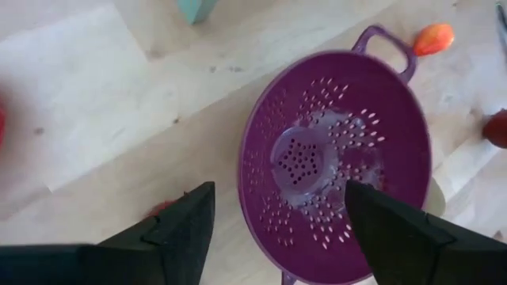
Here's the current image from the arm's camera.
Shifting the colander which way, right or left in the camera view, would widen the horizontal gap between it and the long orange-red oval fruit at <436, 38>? Left.
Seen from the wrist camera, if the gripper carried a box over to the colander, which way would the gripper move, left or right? Right.
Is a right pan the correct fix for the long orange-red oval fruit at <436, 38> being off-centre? Yes.
